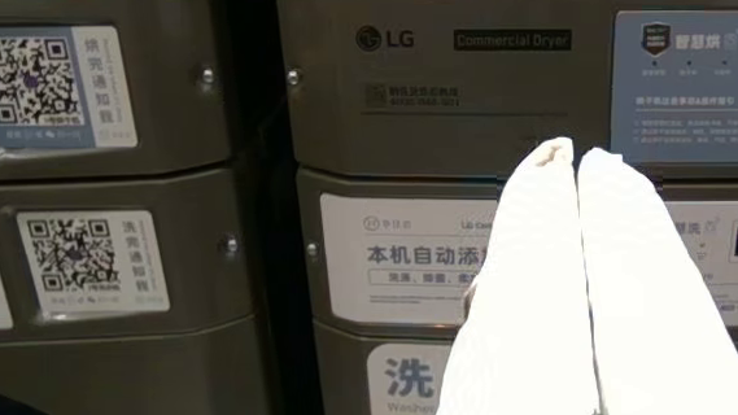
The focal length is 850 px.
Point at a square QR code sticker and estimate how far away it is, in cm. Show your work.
Pixel: (90, 250)
Opposite edges: (29, 266), (158, 258)
Apparent size = sqrt((158 - 29)**2 + (266 - 258)**2) = 129 px
Physical size ~ 9.6 cm
Depth = focal length * physical size / apparent size = 850 * 9.6 / 129 = 63.3 cm
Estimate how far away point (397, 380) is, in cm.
67.8
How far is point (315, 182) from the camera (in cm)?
62.1
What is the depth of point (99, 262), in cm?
63.6
